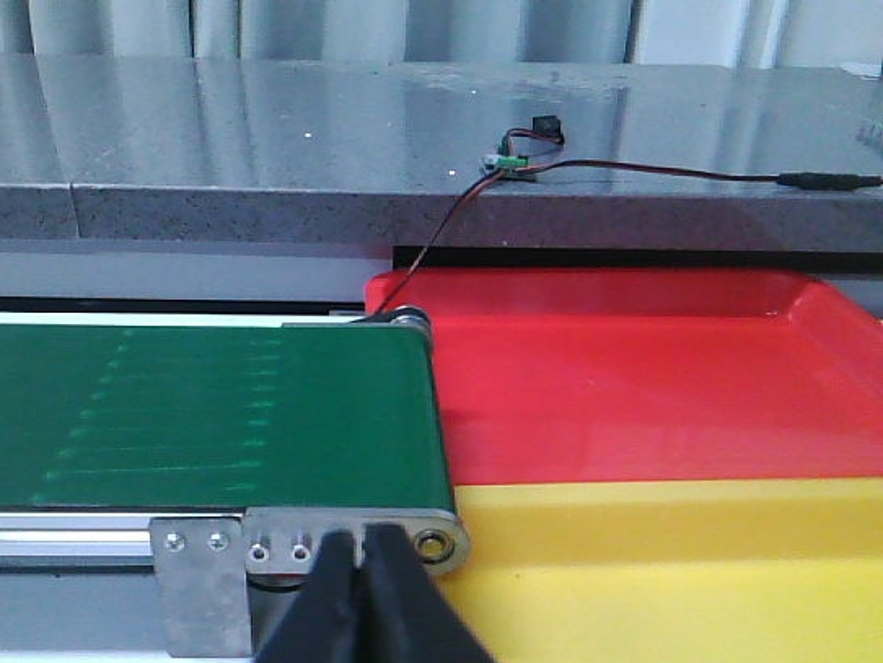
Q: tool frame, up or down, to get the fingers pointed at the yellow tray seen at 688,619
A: down
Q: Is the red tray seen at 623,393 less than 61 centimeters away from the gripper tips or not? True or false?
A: true
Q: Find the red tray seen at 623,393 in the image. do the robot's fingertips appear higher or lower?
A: lower
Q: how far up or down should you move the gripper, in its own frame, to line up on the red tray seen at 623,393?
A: 11.7 centimeters down
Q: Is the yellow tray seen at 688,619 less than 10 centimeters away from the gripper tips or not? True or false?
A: false
